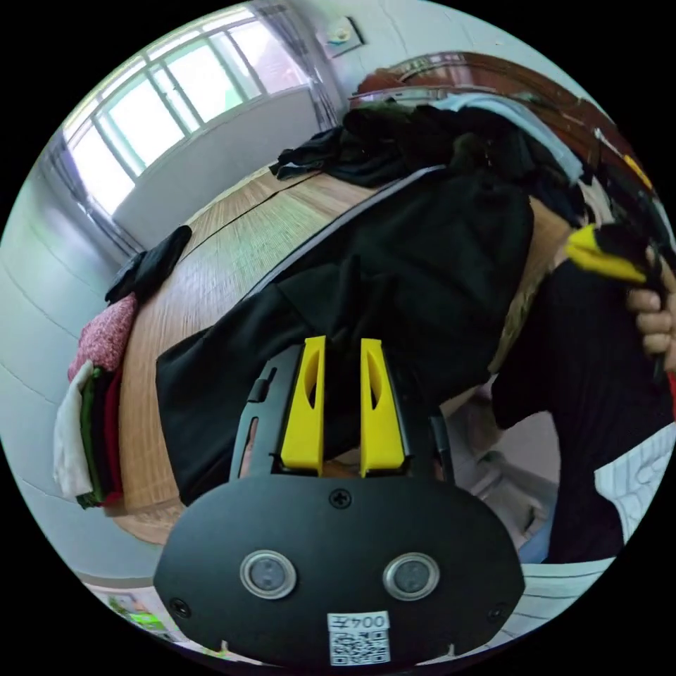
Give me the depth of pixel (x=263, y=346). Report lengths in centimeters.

The camera is 30.8 cm from pixel (x=263, y=346).

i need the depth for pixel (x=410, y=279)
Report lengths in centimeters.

Somewhere near 30.8 cm.

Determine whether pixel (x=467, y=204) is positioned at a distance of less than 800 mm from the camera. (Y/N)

Y.

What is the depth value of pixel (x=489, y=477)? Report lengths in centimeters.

Maybe 59.2 cm.

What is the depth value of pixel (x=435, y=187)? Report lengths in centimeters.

It's 39.5 cm away.

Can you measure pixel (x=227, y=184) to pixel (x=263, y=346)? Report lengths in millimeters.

~2250 mm

